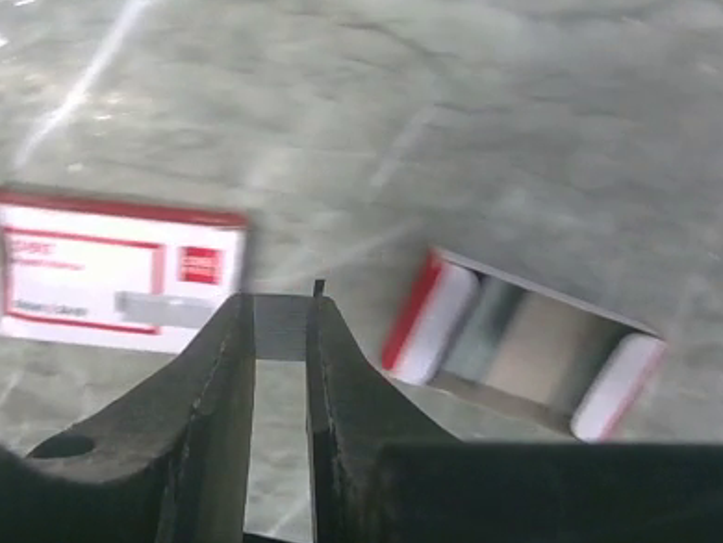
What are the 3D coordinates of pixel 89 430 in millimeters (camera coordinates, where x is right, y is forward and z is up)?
(-30, 80, -18)

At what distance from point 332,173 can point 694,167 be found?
0.10 meters

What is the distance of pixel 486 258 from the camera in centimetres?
20.5

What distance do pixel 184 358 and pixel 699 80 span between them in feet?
0.50

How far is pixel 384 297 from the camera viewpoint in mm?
208

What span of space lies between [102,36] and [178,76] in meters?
0.02

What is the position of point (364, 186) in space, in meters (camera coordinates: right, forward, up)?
(0.001, 0.194, 0.023)

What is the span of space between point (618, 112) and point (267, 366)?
11.9cm

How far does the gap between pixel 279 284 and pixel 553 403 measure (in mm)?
90

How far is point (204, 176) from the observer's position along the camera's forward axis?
0.19 metres

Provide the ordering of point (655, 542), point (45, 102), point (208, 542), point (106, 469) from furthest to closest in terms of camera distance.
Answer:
point (45, 102) > point (208, 542) > point (106, 469) > point (655, 542)

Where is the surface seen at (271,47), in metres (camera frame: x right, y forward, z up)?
(-0.023, 0.178, 0.056)

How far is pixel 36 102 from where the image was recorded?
0.18 m

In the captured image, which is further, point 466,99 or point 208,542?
point 466,99

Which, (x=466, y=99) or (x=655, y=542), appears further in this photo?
(x=466, y=99)

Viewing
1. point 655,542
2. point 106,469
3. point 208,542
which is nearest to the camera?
point 655,542

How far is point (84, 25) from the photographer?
0.17 meters

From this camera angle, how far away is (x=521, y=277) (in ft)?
0.68

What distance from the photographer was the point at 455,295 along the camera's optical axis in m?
0.20

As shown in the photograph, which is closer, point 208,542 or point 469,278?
point 208,542

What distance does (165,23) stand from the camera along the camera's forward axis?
0.17 metres

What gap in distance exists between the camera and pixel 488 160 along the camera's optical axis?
19.3cm

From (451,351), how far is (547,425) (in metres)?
0.04
